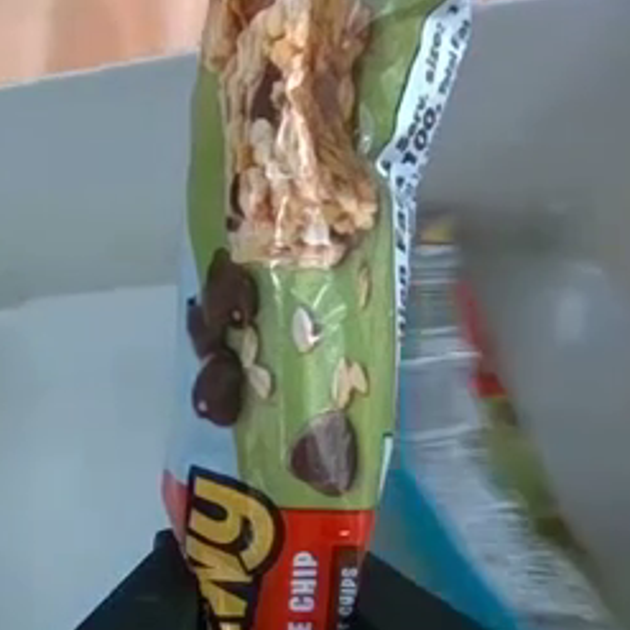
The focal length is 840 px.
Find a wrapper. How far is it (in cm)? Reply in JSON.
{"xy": [330, 54], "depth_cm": 8.0}
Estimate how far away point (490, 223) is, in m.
0.194
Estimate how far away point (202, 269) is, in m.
0.085
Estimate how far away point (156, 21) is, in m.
0.259
